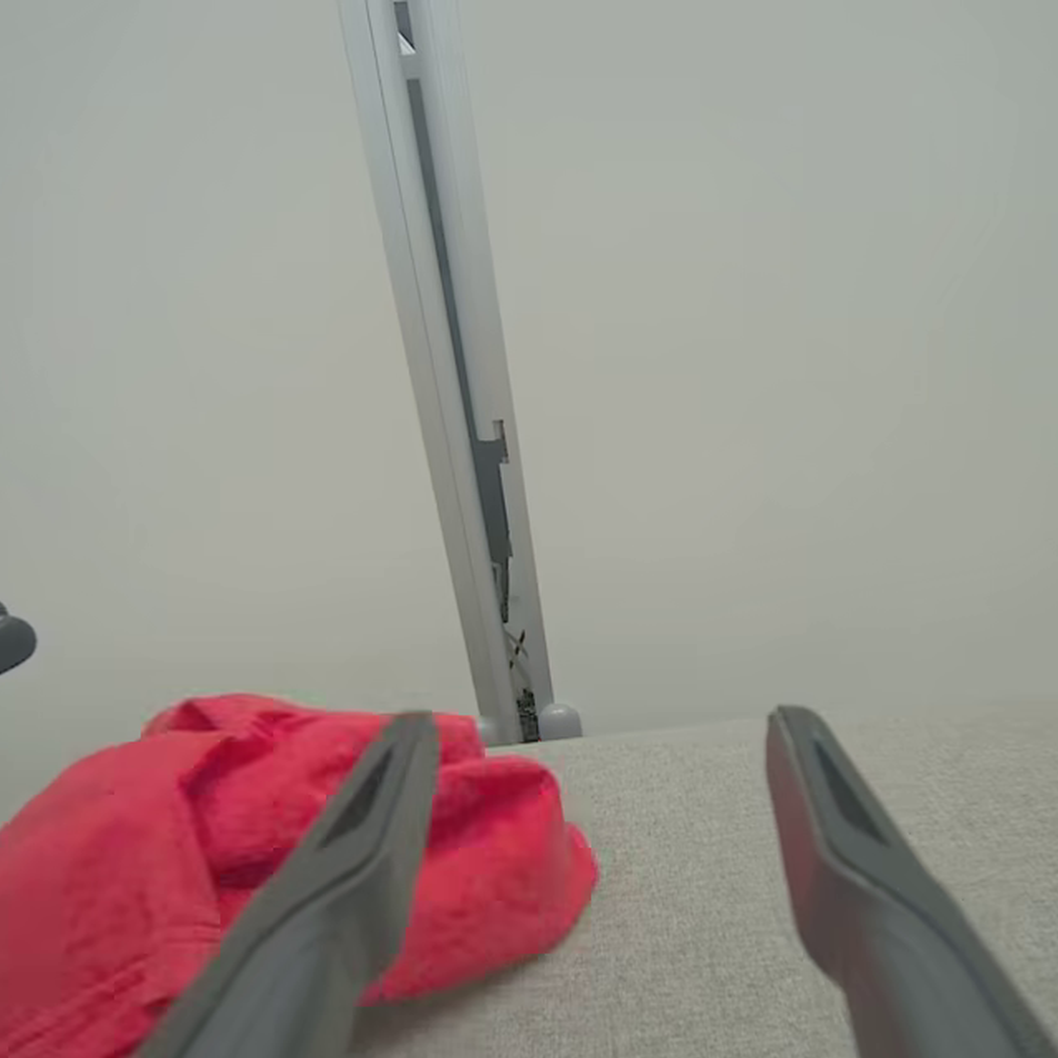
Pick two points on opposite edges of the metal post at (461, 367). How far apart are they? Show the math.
Actual size ≈ 7.8 cm
Edges: (409, 376), (507, 360)
Apparent size = √((507 - 409)² + (376 - 360)²) = 99 px
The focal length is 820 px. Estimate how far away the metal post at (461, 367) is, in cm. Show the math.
Distance from the camera = focal length · actual size / apparent size = 820 · 7.8 / 99 = 64.6 cm
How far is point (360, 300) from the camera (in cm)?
62.4
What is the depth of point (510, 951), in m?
0.28
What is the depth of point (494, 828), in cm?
27.6
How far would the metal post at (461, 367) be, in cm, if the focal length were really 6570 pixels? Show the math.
Distance from the camera = focal length · actual size / apparent size = 6570 · 7.8 / 99 = 517.6 cm
